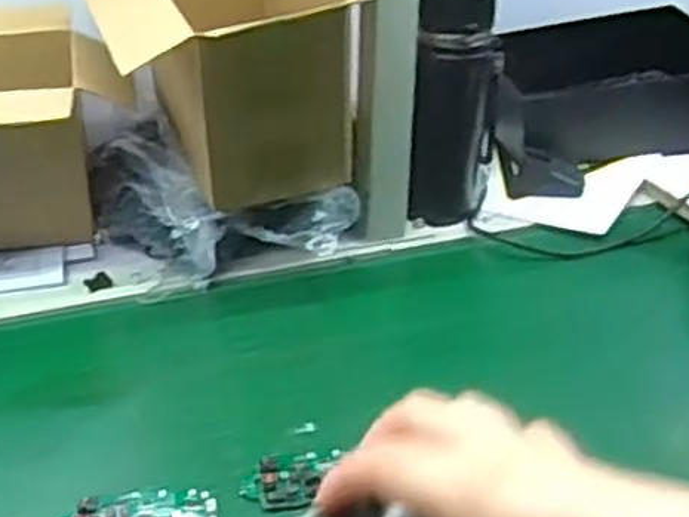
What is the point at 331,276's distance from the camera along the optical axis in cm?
87.9

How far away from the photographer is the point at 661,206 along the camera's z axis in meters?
0.95

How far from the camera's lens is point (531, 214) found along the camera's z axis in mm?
953

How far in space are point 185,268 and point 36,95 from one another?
0.21m

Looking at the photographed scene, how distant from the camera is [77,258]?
0.86 metres

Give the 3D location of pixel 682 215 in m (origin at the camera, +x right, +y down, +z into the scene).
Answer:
(0.310, -0.042, 0.937)

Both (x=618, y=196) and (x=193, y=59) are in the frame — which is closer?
(x=193, y=59)

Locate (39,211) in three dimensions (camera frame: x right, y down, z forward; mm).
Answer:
(-286, -44, 836)

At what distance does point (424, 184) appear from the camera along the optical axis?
0.91m

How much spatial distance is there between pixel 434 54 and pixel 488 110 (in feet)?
0.26

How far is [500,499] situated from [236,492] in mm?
324

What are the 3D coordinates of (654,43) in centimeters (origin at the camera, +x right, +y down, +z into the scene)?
(35.0, -25.0, 113.9)

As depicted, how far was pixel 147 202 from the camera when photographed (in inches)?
32.26

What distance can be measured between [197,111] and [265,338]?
235 millimetres

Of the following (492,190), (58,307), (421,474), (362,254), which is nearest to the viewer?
(421,474)

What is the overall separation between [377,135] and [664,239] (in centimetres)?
30.4

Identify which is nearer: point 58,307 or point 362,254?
point 58,307

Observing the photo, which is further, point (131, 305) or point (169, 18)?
point (131, 305)

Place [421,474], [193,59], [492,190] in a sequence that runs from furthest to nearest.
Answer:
[492,190] → [193,59] → [421,474]

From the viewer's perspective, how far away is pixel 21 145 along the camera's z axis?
799 millimetres

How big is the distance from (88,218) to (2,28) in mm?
209

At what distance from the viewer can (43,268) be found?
0.83 metres

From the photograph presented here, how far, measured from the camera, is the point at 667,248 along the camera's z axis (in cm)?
94.4
